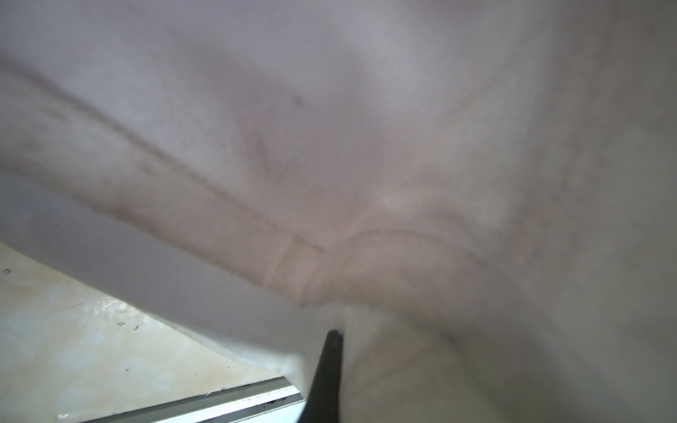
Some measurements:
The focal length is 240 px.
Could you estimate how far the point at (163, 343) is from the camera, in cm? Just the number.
17.3
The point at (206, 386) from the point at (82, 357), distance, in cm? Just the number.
8.3
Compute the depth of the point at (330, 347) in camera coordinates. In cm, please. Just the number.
8.2
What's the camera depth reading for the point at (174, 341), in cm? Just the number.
17.7
